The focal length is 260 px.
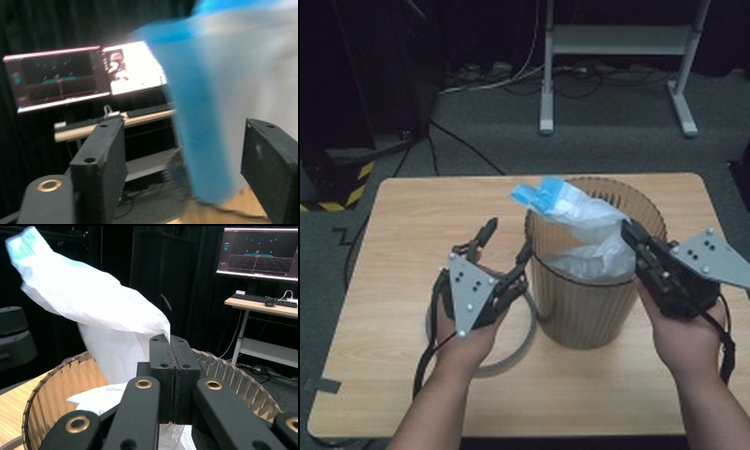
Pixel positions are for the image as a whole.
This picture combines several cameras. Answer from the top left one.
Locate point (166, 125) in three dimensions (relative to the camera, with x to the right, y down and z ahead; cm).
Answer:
(14.6, 10.8, 207.2)

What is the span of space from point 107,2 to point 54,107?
91.3cm

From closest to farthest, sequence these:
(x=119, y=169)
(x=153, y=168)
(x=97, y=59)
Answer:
(x=119, y=169) → (x=97, y=59) → (x=153, y=168)

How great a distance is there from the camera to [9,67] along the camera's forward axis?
1.61 metres

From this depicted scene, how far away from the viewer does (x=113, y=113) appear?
5.992 feet

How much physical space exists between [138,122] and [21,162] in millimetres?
946

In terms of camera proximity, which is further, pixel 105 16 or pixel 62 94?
pixel 105 16

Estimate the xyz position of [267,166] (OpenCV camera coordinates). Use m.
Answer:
(0.040, 0.018, 0.084)

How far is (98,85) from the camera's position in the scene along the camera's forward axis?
1808 millimetres

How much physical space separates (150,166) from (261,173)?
6.209ft

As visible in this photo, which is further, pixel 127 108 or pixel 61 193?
pixel 127 108

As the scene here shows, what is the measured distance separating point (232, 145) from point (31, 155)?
195.4 cm

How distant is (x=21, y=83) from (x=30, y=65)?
0.13 metres

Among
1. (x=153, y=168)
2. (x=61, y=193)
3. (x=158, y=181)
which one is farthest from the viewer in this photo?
(x=158, y=181)

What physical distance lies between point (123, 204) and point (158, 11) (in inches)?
62.42

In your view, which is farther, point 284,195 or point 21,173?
point 21,173

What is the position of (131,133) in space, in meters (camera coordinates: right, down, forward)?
(-0.135, 0.168, 1.999)

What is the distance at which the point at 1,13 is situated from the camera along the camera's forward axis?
5.956 ft

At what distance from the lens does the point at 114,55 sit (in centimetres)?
183.4

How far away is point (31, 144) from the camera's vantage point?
1.88 m

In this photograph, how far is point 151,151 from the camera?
205.8cm

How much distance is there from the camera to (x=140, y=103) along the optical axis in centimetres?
207.5

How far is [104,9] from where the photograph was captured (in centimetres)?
203.1
